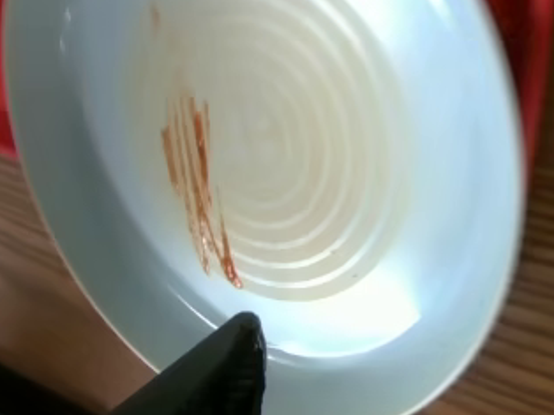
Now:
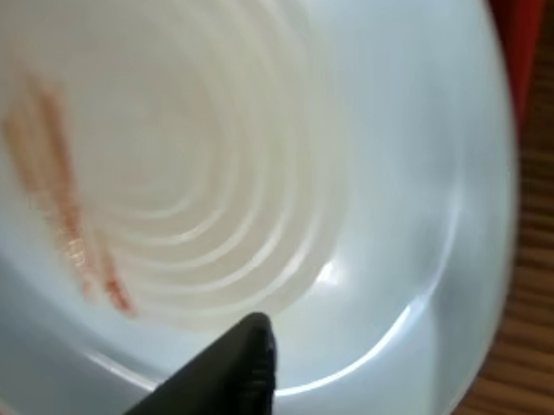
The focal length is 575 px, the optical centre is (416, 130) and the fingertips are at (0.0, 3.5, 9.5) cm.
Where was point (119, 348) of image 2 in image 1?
[221, 311]
